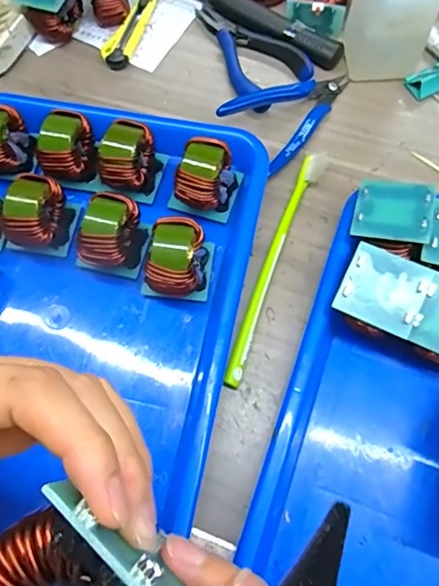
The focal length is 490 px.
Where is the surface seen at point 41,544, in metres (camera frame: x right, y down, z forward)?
(-0.047, 0.064, 0.128)

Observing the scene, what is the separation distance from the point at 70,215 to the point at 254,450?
0.22 m

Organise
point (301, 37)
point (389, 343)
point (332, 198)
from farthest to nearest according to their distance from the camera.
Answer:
point (301, 37) > point (332, 198) > point (389, 343)

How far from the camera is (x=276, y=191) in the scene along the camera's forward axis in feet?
1.25

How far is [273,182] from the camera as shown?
383mm

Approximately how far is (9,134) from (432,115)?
34.2 cm

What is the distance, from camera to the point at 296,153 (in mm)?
386

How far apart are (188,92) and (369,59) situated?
6.04 inches

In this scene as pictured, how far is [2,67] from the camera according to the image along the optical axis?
418 mm

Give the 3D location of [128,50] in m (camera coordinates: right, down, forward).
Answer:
(-0.083, -0.219, 0.429)

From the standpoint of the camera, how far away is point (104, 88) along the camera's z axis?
42.5 cm

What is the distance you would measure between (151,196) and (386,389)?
0.711ft

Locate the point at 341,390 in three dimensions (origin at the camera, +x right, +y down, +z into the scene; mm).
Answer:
(78, 62, 324)

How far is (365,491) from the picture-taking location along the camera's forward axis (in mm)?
302

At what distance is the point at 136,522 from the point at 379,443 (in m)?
0.22

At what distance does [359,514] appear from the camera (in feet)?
0.97

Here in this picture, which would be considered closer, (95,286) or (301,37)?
(95,286)

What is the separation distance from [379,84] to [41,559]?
42.4cm

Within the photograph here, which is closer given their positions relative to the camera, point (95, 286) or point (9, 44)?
point (95, 286)

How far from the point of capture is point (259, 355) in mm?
334

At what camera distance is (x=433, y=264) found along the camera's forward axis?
309 millimetres

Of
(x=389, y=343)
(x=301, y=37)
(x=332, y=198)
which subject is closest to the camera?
(x=389, y=343)
